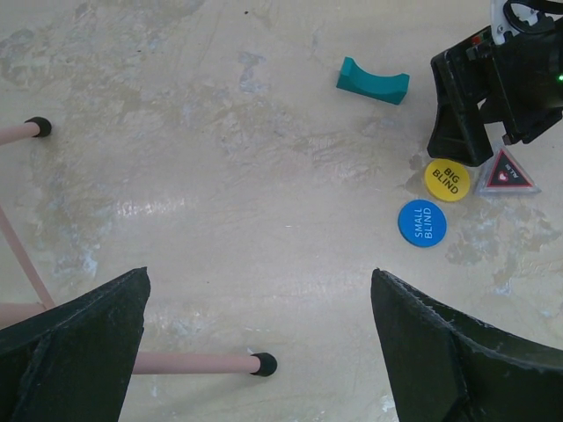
Q1. Looking at this photo, what's the depth of the blue token at (x=423, y=224), in centimetres?
A1. 38.6 cm

Q2. Looking at this photo, what's the depth of the yellow token at (x=446, y=175), in centimetres?
A2. 40.4 cm

Q3. Looking at this photo, what's the depth of the triangular token at (x=506, y=179), in centimetres?
A3. 40.4 cm

Q4. To grasp the blue token at (x=423, y=224), what opening width is needed, in centimetres?
A4. 5.0 cm

